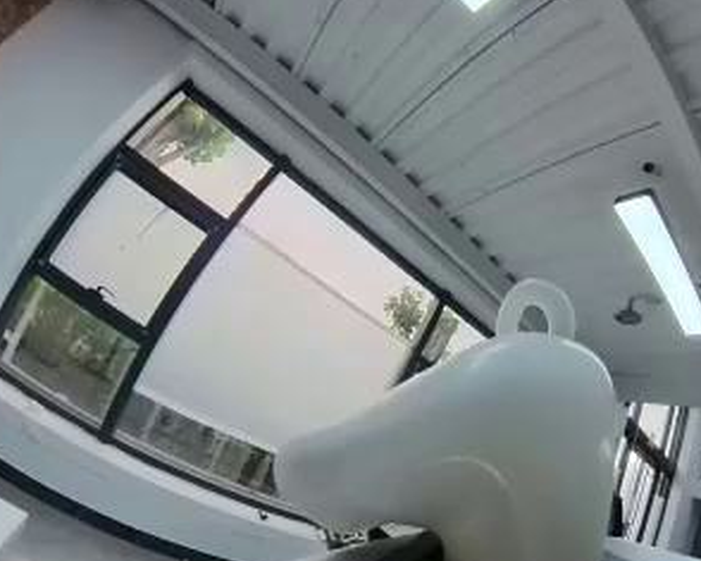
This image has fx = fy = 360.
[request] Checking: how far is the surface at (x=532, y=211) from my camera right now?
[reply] From where the picture was taken, the surface at (x=532, y=211) is about 2.100 m away.
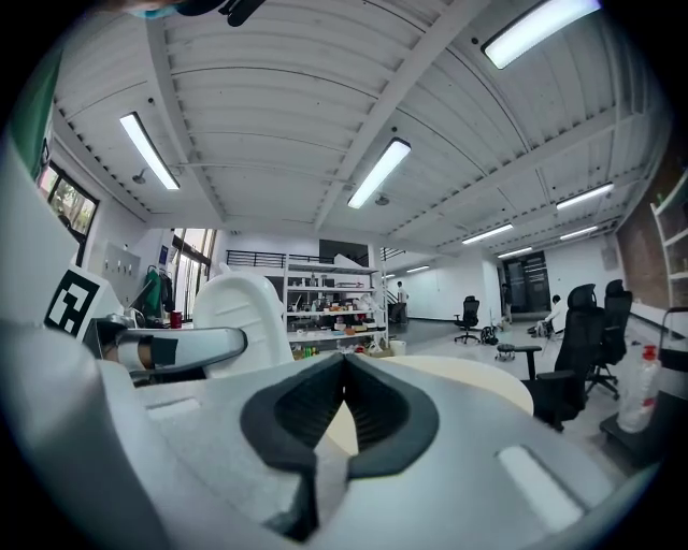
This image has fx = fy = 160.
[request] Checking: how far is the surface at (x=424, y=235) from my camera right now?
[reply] From where the picture was taken, the surface at (x=424, y=235) is about 4.011 m away.
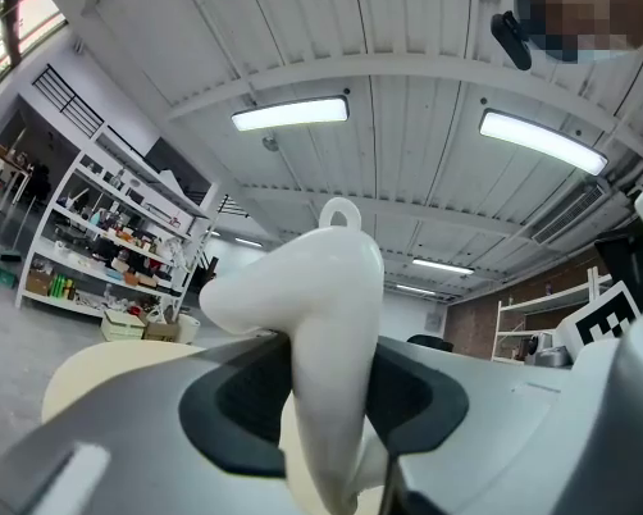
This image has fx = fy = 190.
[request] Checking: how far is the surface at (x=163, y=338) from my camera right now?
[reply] From where the picture was taken, the surface at (x=163, y=338) is about 1.828 m away.
